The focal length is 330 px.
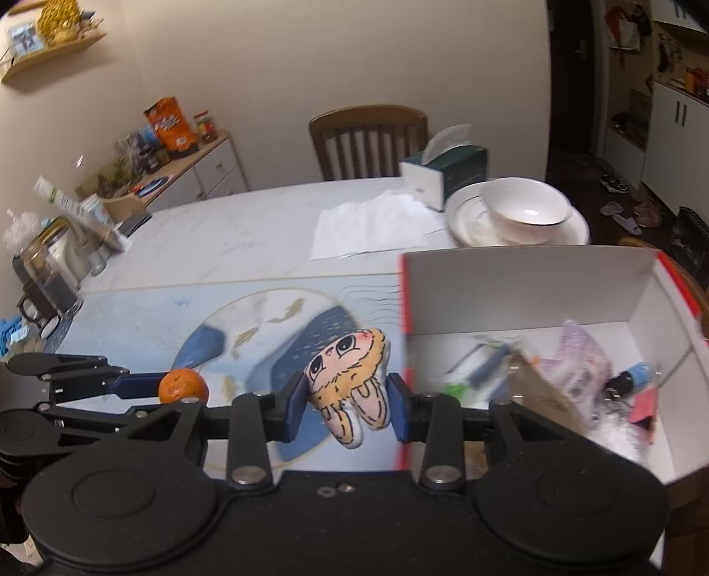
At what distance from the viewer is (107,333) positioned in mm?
454

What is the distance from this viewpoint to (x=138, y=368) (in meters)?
0.383

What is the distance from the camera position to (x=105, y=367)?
185 mm

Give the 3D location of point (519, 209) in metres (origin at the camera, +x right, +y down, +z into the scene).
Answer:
(0.222, -0.121, 0.374)

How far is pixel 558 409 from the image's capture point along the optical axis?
20.7 cm

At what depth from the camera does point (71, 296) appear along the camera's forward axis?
1.687 feet

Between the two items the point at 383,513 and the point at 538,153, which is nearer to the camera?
the point at 383,513

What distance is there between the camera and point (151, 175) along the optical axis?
103.4cm

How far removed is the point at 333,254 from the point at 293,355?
0.585 ft

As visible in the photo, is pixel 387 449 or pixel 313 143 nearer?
pixel 387 449

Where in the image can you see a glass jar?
(45, 274)

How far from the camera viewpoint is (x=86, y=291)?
1.890 feet

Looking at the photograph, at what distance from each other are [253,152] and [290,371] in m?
1.211

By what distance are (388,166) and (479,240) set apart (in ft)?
3.103

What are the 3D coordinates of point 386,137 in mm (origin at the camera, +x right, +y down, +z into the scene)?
(147, -622, 1129)

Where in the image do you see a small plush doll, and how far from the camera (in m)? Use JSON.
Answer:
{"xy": [350, 380], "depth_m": 0.131}

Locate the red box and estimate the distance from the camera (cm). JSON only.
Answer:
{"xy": [523, 284], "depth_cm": 27.9}

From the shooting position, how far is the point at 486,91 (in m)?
0.940

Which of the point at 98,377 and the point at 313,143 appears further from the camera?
the point at 313,143

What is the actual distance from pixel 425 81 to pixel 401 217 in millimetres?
821
